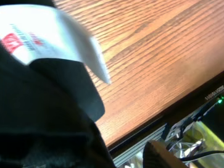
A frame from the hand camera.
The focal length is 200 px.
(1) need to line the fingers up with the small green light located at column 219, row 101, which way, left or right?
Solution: right
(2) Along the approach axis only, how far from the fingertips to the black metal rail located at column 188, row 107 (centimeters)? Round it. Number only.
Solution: 20
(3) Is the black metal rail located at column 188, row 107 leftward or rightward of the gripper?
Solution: right
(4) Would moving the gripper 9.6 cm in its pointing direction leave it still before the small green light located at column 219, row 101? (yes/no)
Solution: Yes.
